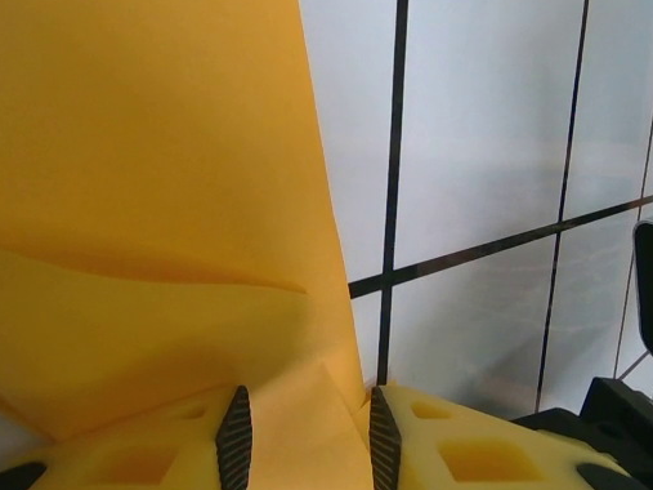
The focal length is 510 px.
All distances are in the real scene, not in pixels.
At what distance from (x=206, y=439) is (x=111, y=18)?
59 millimetres

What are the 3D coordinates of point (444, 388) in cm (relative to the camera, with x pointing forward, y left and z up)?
(15.2, -3.4, -4.2)

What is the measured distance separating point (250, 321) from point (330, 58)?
5.1 cm

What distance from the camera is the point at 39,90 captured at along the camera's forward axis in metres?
0.061

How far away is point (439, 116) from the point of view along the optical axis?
12.4 cm

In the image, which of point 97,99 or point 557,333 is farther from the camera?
point 557,333

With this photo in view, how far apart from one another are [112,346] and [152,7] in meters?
0.049

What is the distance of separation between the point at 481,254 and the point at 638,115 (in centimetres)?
13.8

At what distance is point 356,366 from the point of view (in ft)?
0.382

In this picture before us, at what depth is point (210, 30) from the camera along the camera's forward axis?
7.6 centimetres

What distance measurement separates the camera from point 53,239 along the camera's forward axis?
0.066 meters

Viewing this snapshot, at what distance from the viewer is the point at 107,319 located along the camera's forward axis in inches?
2.86

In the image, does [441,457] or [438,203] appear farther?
[438,203]

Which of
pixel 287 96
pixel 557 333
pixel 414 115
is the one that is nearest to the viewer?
pixel 287 96

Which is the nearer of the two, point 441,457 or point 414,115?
point 441,457

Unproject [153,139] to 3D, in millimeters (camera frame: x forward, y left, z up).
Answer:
(73, 25, 15)

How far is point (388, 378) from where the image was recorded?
0.428 ft

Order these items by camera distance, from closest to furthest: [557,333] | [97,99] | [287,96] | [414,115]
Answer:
[97,99], [287,96], [414,115], [557,333]

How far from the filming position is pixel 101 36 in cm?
6.5

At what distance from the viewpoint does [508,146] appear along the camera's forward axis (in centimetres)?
15.1

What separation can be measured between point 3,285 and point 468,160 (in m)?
0.112

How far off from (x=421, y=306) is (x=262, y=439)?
0.056 metres

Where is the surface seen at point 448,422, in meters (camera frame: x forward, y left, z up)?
(0.076, -0.018, -0.026)
